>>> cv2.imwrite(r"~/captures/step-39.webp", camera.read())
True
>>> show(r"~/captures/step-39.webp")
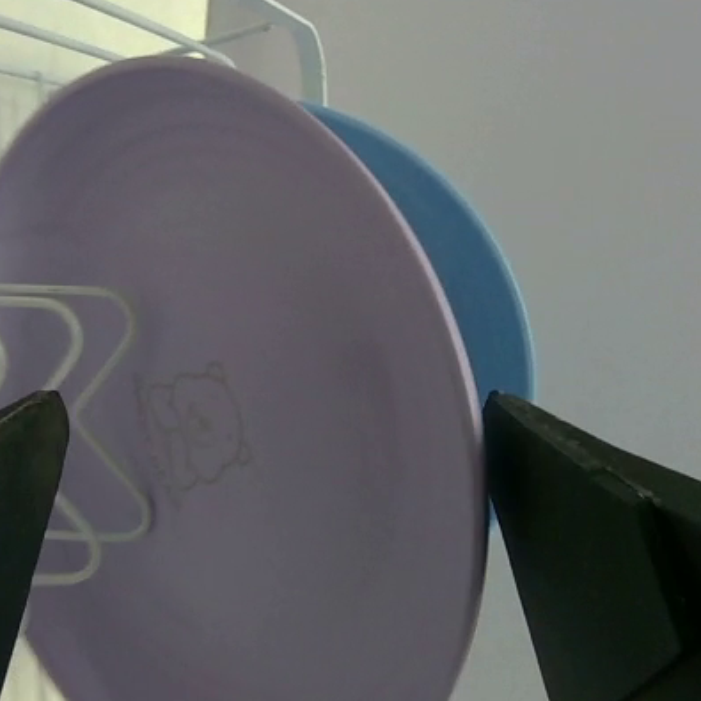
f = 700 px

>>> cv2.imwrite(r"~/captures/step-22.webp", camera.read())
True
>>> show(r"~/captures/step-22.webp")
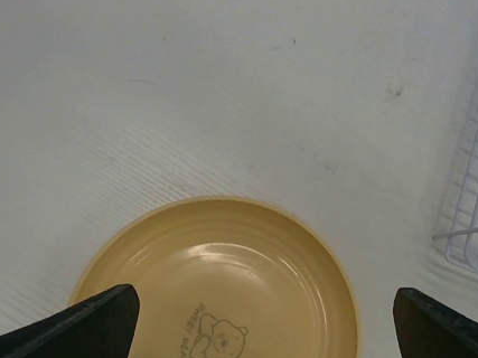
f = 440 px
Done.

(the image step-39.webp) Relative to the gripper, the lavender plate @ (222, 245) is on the left.
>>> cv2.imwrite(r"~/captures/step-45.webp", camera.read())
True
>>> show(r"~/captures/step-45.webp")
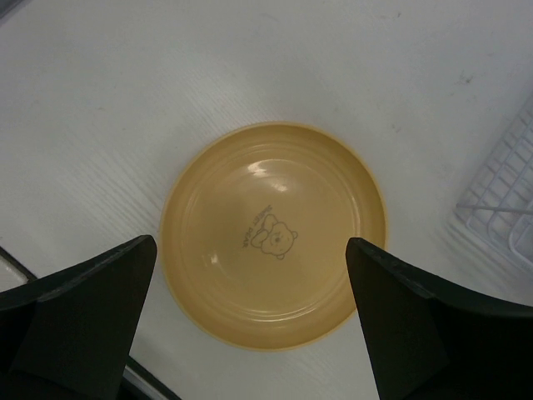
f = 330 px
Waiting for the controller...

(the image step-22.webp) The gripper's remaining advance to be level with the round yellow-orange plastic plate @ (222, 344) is 2.4 inches.
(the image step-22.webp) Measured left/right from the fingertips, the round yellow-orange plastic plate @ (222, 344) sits 1.5 inches left.
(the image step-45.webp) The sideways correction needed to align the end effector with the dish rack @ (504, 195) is 10.1 inches right.
